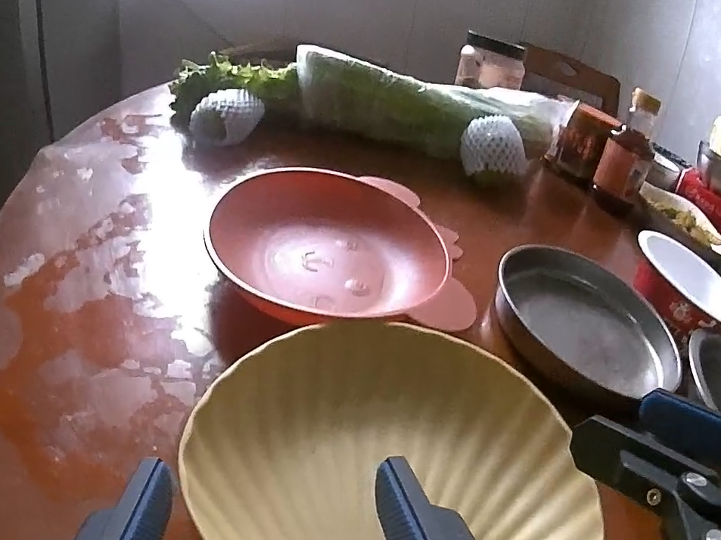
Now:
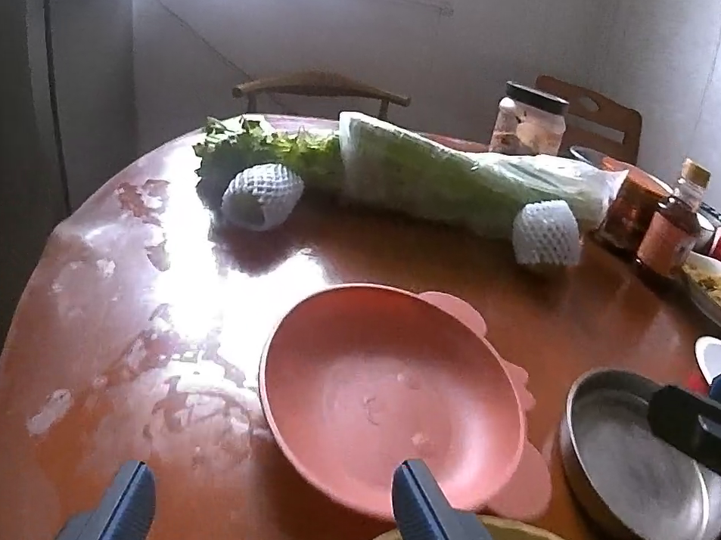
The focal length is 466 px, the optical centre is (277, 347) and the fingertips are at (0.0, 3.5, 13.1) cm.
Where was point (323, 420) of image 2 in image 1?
[265, 264]
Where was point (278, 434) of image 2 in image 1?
[222, 266]
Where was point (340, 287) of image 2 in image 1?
[285, 170]
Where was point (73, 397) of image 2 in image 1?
[46, 258]
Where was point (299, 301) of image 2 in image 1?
[248, 178]
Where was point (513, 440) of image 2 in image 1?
[438, 277]
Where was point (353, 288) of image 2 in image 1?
[297, 171]
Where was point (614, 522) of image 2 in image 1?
[551, 357]
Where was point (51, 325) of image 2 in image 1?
[31, 213]
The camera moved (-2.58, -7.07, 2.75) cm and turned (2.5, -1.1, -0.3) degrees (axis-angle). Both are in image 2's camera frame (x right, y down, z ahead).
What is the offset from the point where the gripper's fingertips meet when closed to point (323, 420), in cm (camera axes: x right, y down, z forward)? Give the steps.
In image 1: (265, 264)
Lens distortion: small
With the camera's turn undone = (265, 264) rotated by (-2.5, 1.1, 0.3) degrees = (274, 285)
Shift in y = 285 − 420 = -135 px
Pixels from centre = 285 − 347 = -62 px
Depth = (focal length × move down − pixels from centre × move ahead) / shift = (466 × (-7.07) − (-62) × 2.75) / (-135) = (-3294.62 − (-170.5)) / (-135) = -3124.12 / (-135) = 23.1 cm
Right of the camera = (x − centre x) × depth / focal length = (323 − 277) × 23.1 / 466 = 2.3 cm
Down from the camera = (y − centre y) × depth / focal length = (420 − 347) × 23.1 / 466 = 3.6 cm
From the fingertips = (right, down, depth) − fingertips = (2.3, 3.6, 23.1) − (0.0, 3.5, 13.1) = (2.3, 0.1, 10.0) cm
Between the fingers? no
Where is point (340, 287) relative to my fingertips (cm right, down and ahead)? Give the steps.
In image 1: (285, 170)
Lens distortion: too large to triangulate
Depth ≈ 27.2 cm
Right of the camera = (x − centre x) × depth / focal length = (340 − 277) × 27.2 / 466 = 3.7 cm
Down from the camera = (y − centre y) × depth / focal length = (287 − 347) × 27.2 / 466 = -3.5 cm
From the fingertips = (right, down, depth) − fingertips = (3.7, -3.5, 27.2) − (0.0, 3.5, 13.1) = (3.7, -7.0, 14.1) cm
Between the fingers? no
